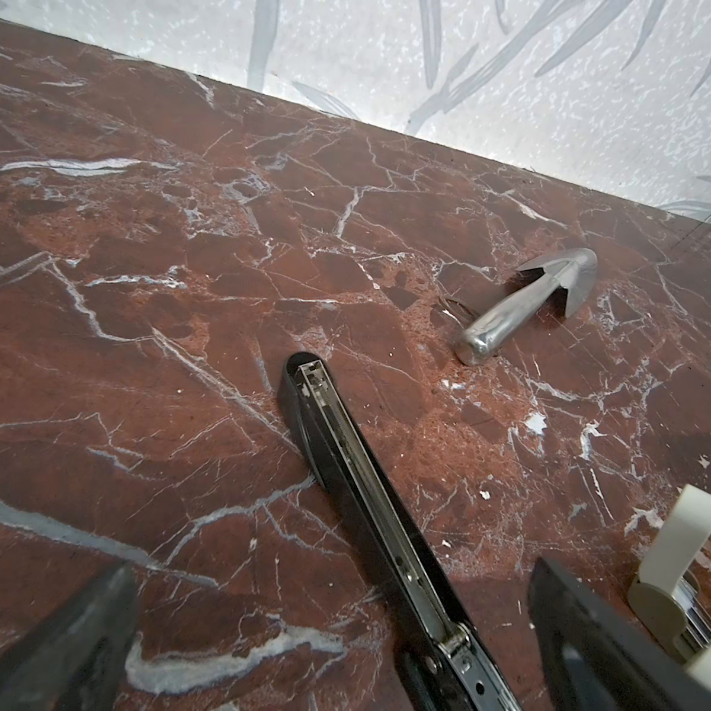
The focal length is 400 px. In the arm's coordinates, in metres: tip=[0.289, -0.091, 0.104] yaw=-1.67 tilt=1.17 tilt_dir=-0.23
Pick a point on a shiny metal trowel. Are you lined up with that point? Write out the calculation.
Shiny metal trowel: at (564, 270)
Where the gripper would land, going straight down: (259, 638)
Offset right in the picture ≈ 0.245 m
Offset up in the picture ≈ 0.262 m
Picture right, in the arm's axes = (cos(yaw), sin(yaw)) = (cos(-1.67), sin(-1.67)) = (-0.099, -0.995)
Picture up, in the arm's axes = (-sin(yaw), cos(yaw)) = (0.995, -0.099)
Move = offset right · picture right + offset up · picture up = 0.245 · (-0.099, -0.995) + 0.262 · (0.995, -0.099) = (0.236, -0.270) m
New position = tip + move = (0.289, -0.091) + (0.236, -0.270) = (0.525, -0.361) m
Distance to move = √(0.236² + (-0.270)²) = 0.359 m
Lined up (within 0.02 m)? 0.359 ≥ 0.02, so no
